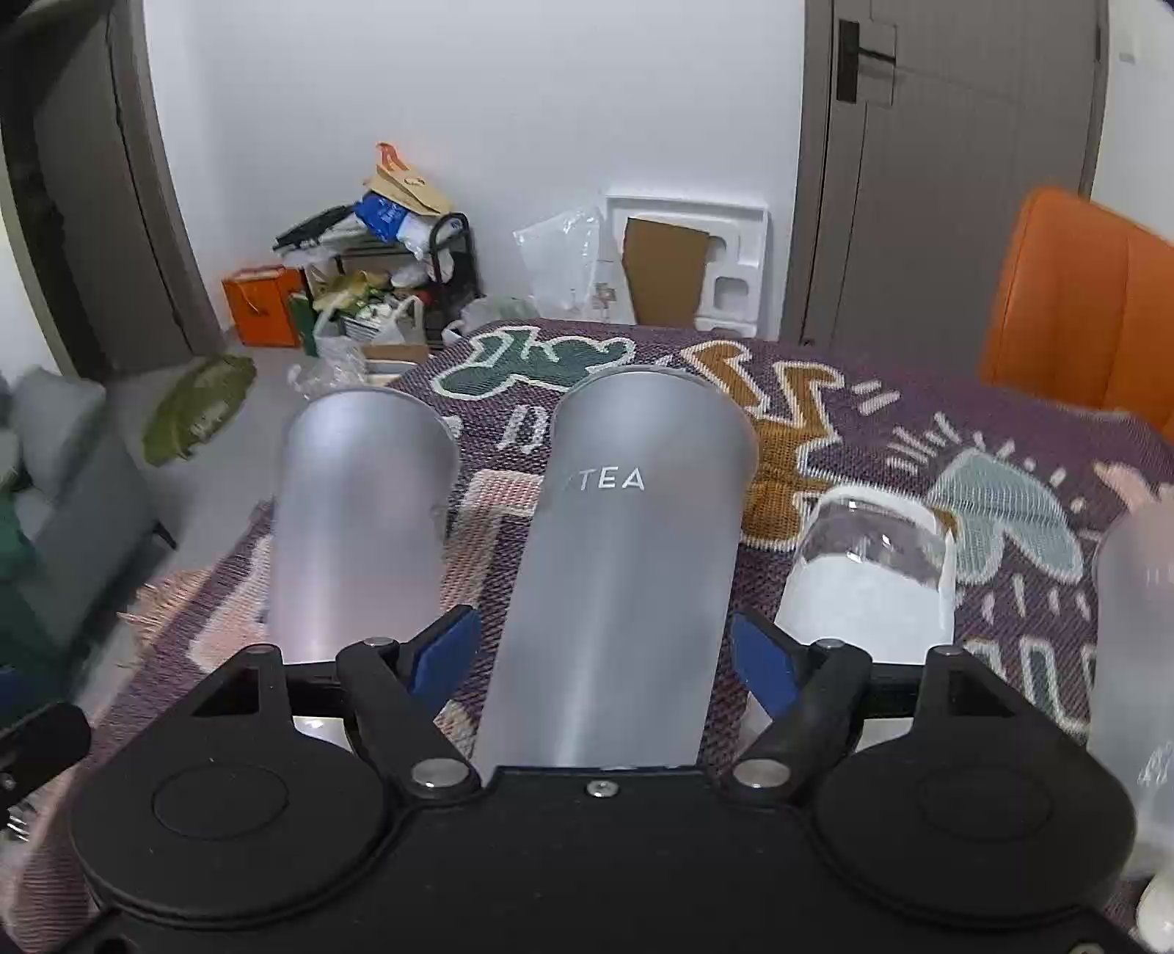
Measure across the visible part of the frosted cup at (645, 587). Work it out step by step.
Real span ≈ 6.7 cm
Opposite edges: (521, 561), (727, 604)
Apparent span = √((727 − 521)² + (604 − 561)²) = 210 px
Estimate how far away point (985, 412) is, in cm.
31.0
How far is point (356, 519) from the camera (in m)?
0.18
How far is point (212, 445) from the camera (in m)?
1.56
